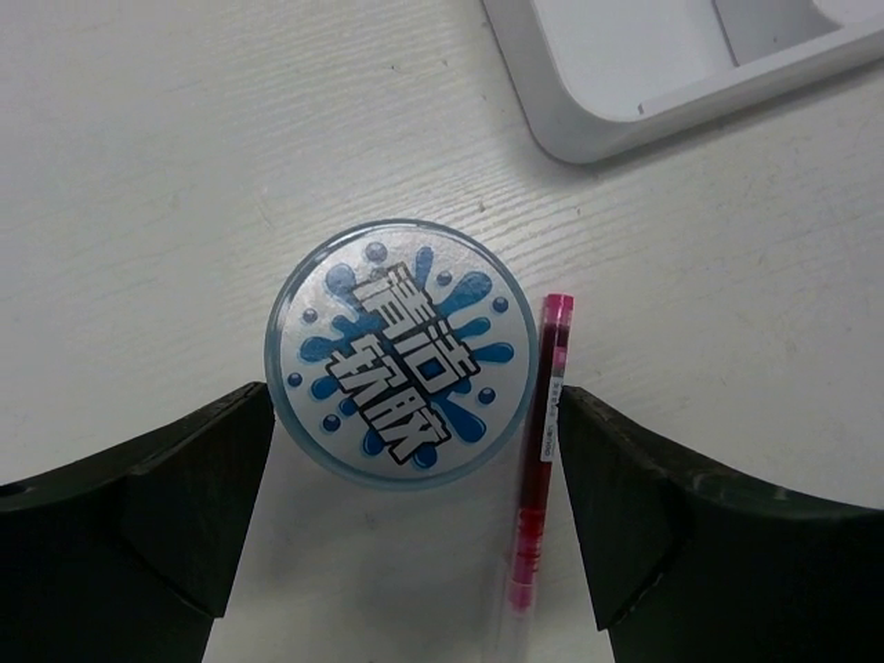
range to the blue round roll @ (398, 351) from gripper tips: 24mm
the red pen @ (535, 449) side relative to gripper (left/right): right
the red pen @ (535, 449) observed depth: 191mm
